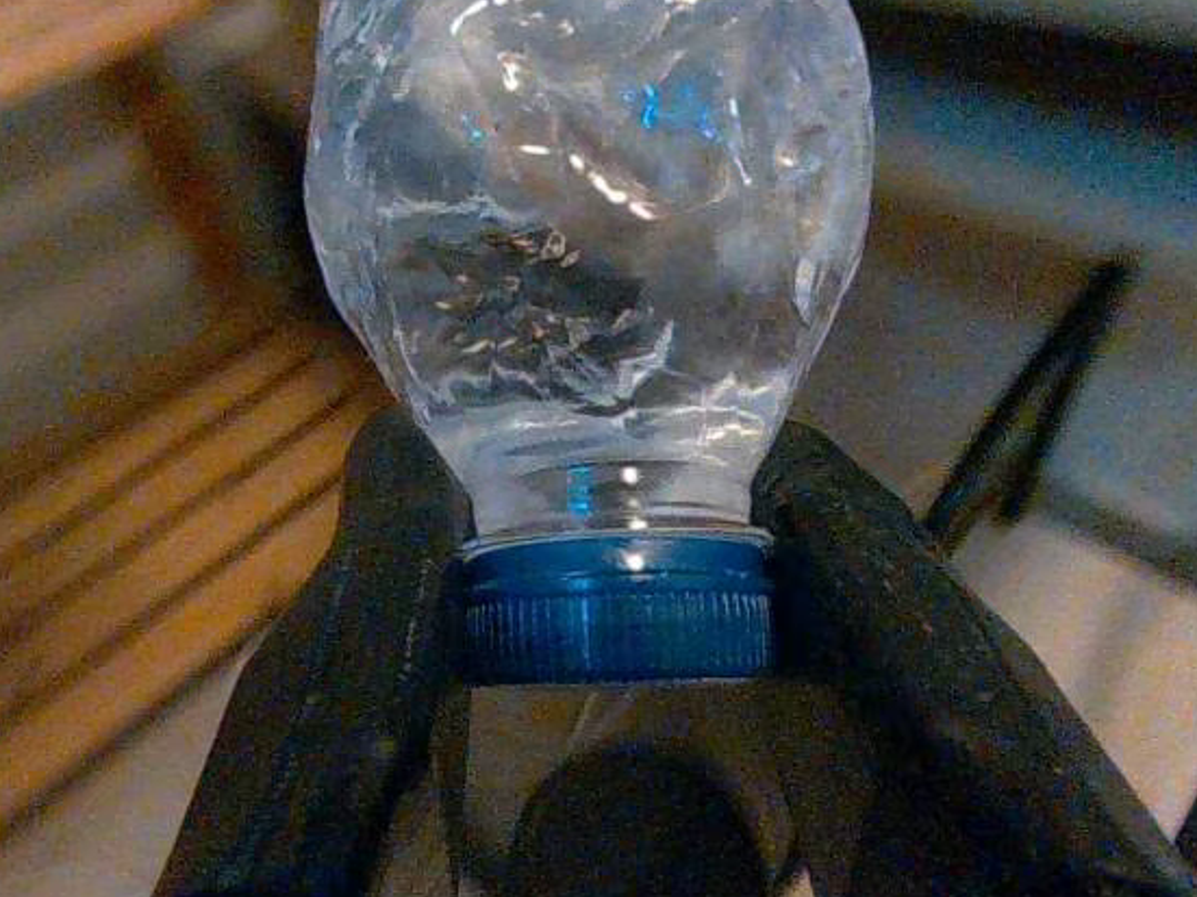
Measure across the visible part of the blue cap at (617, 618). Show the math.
Physical size: about 1.1 cm
Opposite edges: (616, 532), (619, 680)
Size in the image = sqrt((619 - 616)^2 + (680 - 532)^2) = 148 px
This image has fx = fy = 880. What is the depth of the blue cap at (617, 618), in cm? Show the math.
Depth = focal length * physical size / size in the image = 880 * 1.1 / 148 = 6.5 cm
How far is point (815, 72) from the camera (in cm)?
8.5
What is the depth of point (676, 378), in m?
0.080
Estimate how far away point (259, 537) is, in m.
0.745
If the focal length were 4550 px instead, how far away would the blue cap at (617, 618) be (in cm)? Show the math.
Depth = focal length * physical size / size in the image = 4550 * 1.1 / 148 = 33.8 cm
